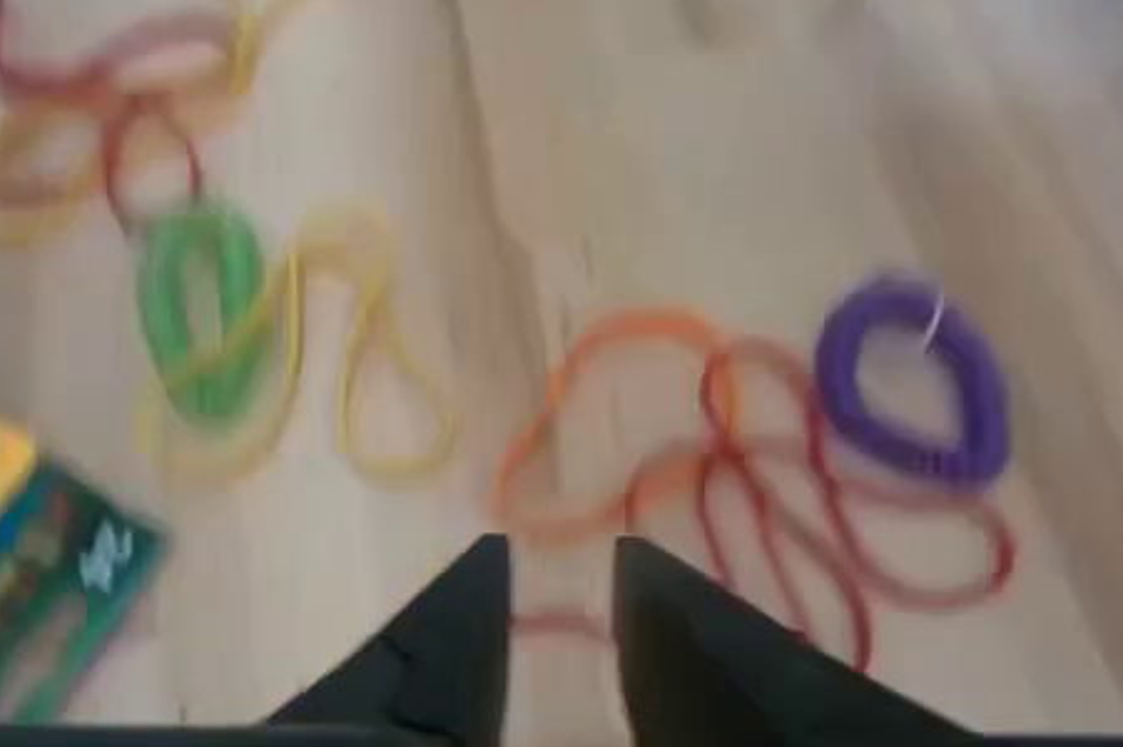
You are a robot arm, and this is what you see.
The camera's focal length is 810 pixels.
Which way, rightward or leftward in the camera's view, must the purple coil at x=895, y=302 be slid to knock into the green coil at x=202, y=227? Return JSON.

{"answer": "leftward"}

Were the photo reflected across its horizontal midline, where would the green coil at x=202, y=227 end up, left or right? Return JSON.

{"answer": "left"}

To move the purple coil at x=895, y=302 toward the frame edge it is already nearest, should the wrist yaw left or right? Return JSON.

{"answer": "left"}

